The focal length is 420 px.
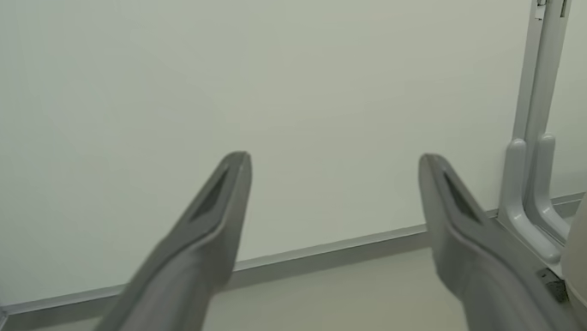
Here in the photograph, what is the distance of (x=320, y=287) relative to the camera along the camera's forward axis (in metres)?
0.806

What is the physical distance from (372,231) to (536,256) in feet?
0.977

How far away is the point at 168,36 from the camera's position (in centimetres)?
58.1

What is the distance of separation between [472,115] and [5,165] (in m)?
0.747

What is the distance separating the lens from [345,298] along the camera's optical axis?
0.776 m

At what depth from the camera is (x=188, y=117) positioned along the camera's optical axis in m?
0.638

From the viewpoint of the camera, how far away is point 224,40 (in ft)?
1.958

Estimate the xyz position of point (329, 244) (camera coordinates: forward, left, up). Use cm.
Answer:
(80.2, -7.0, -15.0)

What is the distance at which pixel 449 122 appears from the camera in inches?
28.75

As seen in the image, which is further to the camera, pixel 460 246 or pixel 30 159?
pixel 30 159

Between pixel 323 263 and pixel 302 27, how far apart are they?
0.471 metres

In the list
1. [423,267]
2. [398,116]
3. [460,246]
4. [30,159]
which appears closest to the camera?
[460,246]

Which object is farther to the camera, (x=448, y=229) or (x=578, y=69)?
(x=578, y=69)

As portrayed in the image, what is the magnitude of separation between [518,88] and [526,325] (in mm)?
777

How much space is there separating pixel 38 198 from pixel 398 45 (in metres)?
0.599

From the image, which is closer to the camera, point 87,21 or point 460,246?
point 460,246

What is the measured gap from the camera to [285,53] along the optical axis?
62.2 centimetres

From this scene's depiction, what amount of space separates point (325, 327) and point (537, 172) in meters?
0.506

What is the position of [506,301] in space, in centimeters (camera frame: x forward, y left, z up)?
(6.8, -3.5, -2.2)

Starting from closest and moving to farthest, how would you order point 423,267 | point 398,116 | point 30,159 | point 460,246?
point 460,246 < point 30,159 < point 398,116 < point 423,267

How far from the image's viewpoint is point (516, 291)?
68mm

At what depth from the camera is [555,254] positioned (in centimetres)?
72.0

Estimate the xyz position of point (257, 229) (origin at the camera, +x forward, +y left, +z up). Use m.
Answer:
(0.751, 0.062, -0.112)
